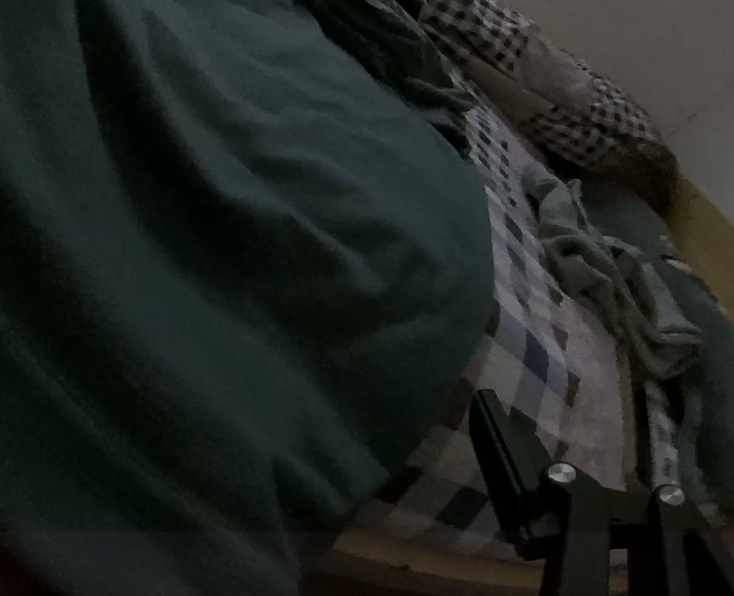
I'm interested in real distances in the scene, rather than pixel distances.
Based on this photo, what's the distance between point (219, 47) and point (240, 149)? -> around 8.2 centimeters
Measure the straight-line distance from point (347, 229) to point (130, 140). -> around 9.0 centimeters
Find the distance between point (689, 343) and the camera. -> around 37.6 centimeters
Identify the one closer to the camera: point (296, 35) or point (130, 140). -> point (130, 140)
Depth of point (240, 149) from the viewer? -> around 13.8 centimeters
